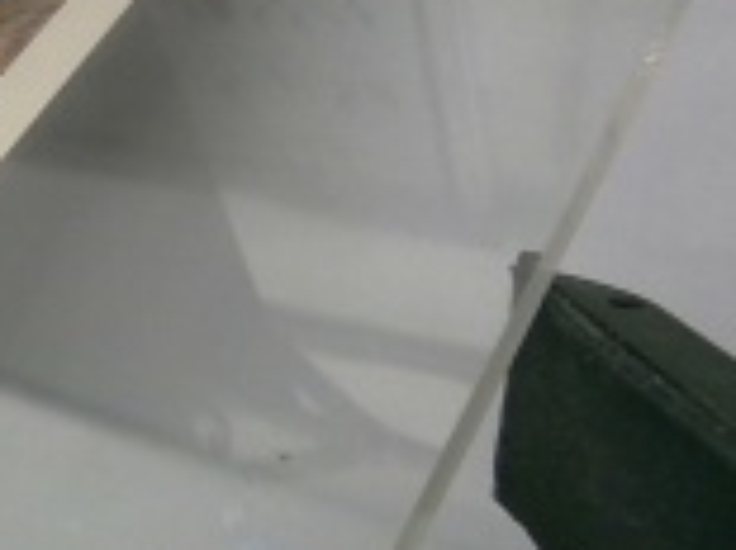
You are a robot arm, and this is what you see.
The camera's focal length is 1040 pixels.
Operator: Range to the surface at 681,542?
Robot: 3.2 inches.
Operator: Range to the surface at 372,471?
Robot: 6.0 inches.
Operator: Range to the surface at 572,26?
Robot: 7.3 inches.
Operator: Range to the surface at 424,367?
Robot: 6.1 inches.
